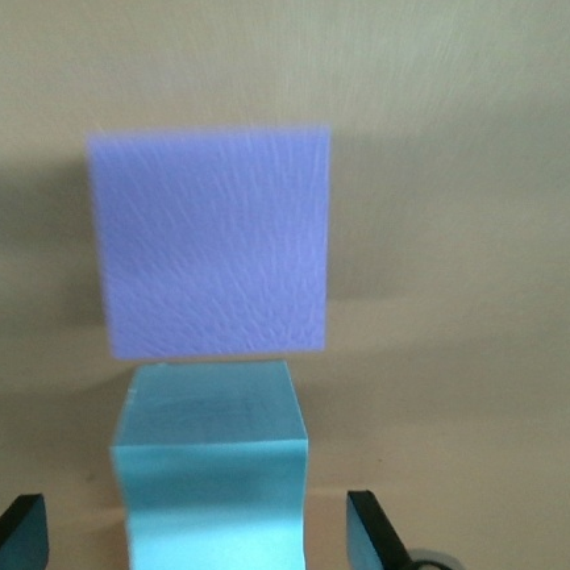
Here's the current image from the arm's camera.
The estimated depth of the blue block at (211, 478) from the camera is 6 in.
